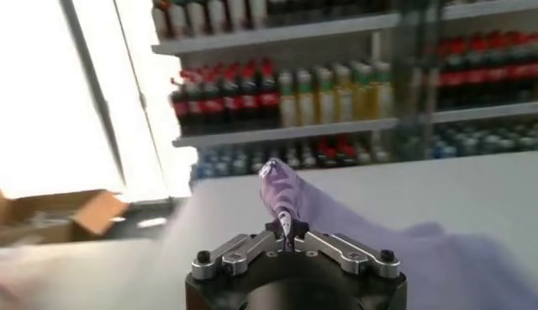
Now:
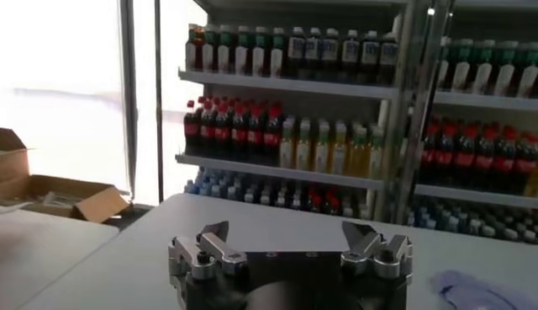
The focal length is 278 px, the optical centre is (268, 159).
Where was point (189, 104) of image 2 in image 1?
[172, 81]
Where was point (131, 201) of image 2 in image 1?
[129, 200]
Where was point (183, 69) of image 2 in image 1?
[156, 42]
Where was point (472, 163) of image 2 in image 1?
[486, 78]
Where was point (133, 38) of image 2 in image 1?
[78, 20]
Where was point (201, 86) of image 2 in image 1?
[177, 59]
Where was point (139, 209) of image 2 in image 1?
[140, 205]
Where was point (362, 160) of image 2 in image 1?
[369, 100]
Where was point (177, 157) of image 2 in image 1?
[174, 142]
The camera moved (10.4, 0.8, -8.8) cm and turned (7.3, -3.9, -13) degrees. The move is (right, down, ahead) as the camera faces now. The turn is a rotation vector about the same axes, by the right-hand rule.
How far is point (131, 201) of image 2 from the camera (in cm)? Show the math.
In image 1: (129, 200)
Lens distortion: small
Without the rotation = (129, 200) rotated by (-7.3, 3.9, 13) degrees = (140, 205)
Shift in x = 140 − 131 = 9 px, too small to triangulate
Depth by eye ≈ 210.8 cm
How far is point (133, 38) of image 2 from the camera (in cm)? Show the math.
In image 1: (78, 20)
Lens distortion: small
Without the rotation = (78, 20) rotated by (-7.3, 3.9, 13) degrees = (143, 33)
Shift in x = 143 − 133 = 10 px
Pixels from centre = 143 − 268 = -125 px
Depth = (focal length × move right − pixels from centre × move ahead) ÷ shift = (278 × 10.4 − (-125) × (-8.8)) ÷ 10 = (2891.2 − 1100) ÷ 10 = 1791.2 ÷ 10 = 179.1 cm
